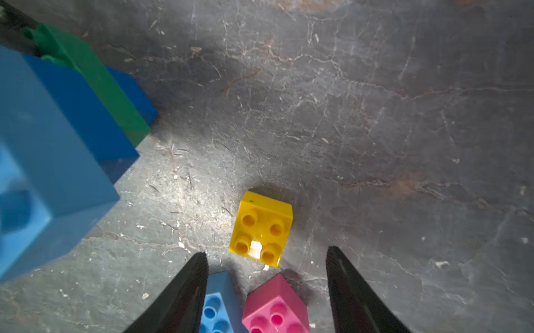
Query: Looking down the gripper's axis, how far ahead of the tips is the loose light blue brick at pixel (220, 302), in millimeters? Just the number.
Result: 8
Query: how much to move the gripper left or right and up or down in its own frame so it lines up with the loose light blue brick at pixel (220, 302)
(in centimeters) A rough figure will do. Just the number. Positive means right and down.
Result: -3, 4
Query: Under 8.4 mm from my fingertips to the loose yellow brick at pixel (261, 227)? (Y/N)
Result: N
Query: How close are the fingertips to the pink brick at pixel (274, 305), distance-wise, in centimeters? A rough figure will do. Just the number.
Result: 4
